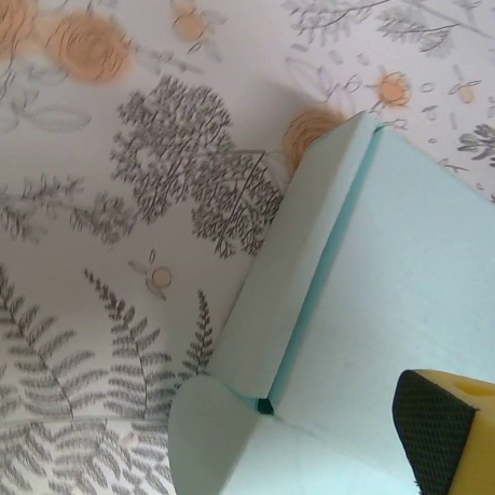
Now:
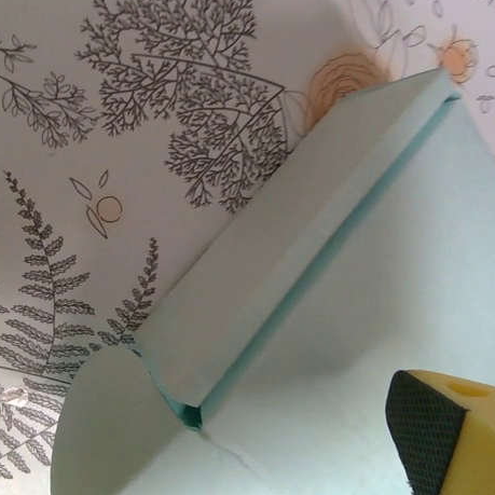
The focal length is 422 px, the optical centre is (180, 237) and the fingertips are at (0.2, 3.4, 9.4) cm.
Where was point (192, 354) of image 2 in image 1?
[251, 360]
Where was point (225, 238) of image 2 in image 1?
[253, 275]
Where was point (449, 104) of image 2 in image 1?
[378, 133]
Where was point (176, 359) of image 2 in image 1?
[241, 369]
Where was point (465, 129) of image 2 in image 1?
[402, 147]
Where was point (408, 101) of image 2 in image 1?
[346, 144]
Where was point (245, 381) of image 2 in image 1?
[295, 369]
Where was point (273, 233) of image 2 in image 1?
[285, 259]
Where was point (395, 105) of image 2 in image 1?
[339, 147]
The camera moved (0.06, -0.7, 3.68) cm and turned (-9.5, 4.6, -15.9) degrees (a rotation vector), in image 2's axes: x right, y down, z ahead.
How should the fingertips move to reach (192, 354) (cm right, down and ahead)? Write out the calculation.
Match in image 1: (251, 360)
Lens distortion: small
Corrected for the turn = (251, 360) rotated by (9.5, -4.6, 15.9) degrees = (190, 297)
Disparity in y = 297 - 354 = -57 px
Pixels from centre = 297 - 237 = 60 px
Depth = (focal length * move down - pixels from centre * move ahead) / disparity = (422 * (-0.7) - 60 * 3.68) / (-57) = (-295.4 - 220.8) / (-57) = -516.2 / (-57) = 9.1 cm
Right of the camera = (x - centre x) * depth / focal length = (192 - 180) * 9.1 / 422 = 0.3 cm
Down from the camera = (y - centre y) * depth / focal length = (354 - 237) * 9.1 / 422 = 2.5 cm
Offset = (right, down, depth) - fingertips = (0.3, 2.5, 9.1) - (0.2, 3.4, 9.4) = (0.1, -0.9, -0.3) cm
Between the fingers? yes
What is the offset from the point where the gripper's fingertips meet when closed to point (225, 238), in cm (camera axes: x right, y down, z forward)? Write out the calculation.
Match in image 1: (253, 275)
Lens distortion: small
Corrected for the turn = (253, 275) rotated by (9.5, -4.6, 15.9) degrees = (215, 219)
Disparity in y = 219 - 238 = -19 px
Pixels from centre = 219 - 237 = -18 px
Depth = (focal length * move down - pixels from centre * move ahead) / disparity = (422 * (-0.7) - (-18) * 3.68) / (-19) = (-295.4 - (-66.24)) / (-19) = -229.16 / (-19) = 12.1 cm
Right of the camera = (x - centre x) * depth / focal length = (225 - 180) * 12.1 / 422 = 1.3 cm
Down from the camera = (y - centre y) * depth / focal length = (238 - 237) * 12.1 / 422 = 0.0 cm
Offset = (right, down, depth) - fingertips = (1.3, 0.0, 12.1) - (0.2, 3.4, 9.4) = (1.1, -3.4, 2.7) cm
Between the fingers? no
